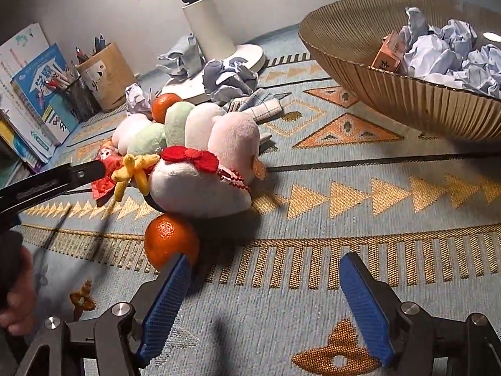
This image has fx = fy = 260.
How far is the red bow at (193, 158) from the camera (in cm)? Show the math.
Physical size ≈ 3.2 cm
Edge pixels: (163, 150), (218, 165)
Apparent size = √((218 − 163)² + (165 − 150)²) = 57 px
Depth = focal length × physical size / apparent size = 260 × 3.2 / 57 = 14.6 cm
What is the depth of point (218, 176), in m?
0.141
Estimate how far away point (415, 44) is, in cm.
17.4
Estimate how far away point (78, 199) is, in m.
0.268
